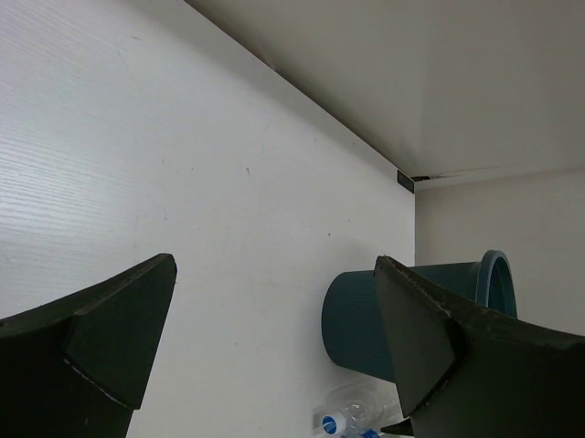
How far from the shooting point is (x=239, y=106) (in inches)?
18.62

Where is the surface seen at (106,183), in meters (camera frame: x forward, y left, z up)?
(0.334, 0.168, 0.036)

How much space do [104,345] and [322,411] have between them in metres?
0.546

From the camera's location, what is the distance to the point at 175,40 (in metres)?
0.405

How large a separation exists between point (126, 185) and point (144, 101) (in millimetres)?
92

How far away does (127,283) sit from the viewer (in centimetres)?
10.9

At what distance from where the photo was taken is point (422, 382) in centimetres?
9.4

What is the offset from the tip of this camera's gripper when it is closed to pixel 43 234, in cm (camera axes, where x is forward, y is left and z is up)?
(14.2, 19.3, 0.7)

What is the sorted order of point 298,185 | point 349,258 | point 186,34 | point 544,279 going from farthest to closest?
point 544,279 > point 349,258 > point 298,185 > point 186,34

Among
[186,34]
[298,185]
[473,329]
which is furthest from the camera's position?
[298,185]

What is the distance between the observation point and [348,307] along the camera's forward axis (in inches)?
21.57

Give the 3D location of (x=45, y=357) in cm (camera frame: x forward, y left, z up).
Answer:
(7.3, 4.9, -2.8)

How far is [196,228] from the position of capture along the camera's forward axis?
0.408 meters

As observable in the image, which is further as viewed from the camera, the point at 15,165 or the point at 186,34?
the point at 186,34

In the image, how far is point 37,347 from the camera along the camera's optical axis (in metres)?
0.070

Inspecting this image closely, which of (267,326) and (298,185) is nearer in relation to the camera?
(267,326)

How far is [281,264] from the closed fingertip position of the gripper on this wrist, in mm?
366

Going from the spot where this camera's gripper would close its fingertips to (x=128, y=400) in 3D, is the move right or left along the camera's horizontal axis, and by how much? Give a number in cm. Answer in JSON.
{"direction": "left", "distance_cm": 4.3}

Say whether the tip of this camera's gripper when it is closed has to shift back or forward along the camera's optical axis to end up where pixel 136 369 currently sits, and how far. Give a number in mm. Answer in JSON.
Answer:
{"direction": "back", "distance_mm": 34}

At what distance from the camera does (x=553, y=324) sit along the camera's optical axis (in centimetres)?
75.8

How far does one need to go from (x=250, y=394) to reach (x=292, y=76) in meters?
0.469

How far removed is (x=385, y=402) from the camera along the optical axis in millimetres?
686

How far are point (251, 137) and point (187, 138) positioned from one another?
0.104 metres

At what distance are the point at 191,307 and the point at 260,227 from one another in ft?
0.480

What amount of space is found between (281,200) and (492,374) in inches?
18.40

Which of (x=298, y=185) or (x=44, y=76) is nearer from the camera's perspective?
(x=44, y=76)

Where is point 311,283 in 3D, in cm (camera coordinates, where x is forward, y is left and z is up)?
(56.4, -4.0, -9.6)
